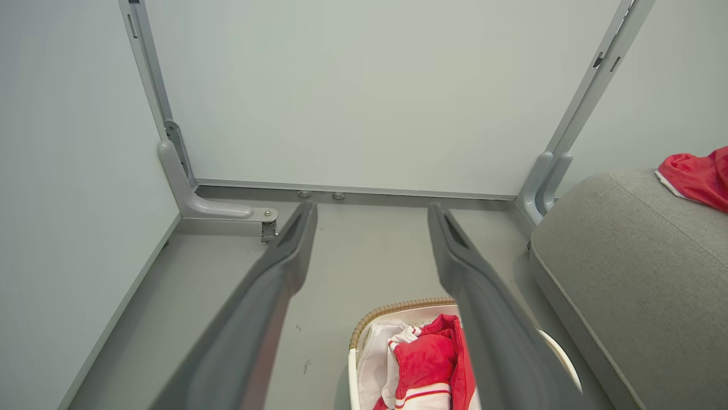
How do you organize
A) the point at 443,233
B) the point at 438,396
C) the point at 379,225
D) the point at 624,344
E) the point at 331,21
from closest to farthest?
the point at 443,233, the point at 438,396, the point at 624,344, the point at 331,21, the point at 379,225

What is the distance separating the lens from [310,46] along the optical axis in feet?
1.82

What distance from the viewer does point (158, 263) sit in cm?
59.9

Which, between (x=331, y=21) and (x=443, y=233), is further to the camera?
(x=331, y=21)

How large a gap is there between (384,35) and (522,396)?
0.62 m

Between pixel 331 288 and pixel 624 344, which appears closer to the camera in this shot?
pixel 624 344

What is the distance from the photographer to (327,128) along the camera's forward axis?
26.16 inches

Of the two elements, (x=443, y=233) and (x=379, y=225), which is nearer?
(x=443, y=233)

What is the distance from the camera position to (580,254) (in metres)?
0.50

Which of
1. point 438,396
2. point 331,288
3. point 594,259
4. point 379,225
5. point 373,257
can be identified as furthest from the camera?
point 379,225

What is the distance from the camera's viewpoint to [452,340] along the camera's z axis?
1.334ft

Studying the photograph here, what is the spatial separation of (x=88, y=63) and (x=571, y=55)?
89.3 cm

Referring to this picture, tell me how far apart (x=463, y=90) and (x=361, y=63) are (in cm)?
24.7

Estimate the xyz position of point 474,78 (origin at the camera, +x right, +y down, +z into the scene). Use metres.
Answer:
(0.251, -0.269, 0.627)

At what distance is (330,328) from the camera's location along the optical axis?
0.54m

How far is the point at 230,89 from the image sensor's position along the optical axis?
1.931 ft

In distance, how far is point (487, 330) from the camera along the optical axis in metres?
0.06

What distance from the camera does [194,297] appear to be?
55.1cm

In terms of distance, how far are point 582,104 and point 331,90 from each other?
2.104ft

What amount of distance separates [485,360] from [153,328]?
0.64 metres

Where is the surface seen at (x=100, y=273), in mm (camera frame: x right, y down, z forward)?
(-389, 115, 387)

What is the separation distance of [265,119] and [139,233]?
13.33 inches

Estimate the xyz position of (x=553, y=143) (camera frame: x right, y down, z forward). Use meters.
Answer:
(0.522, -0.145, 0.751)
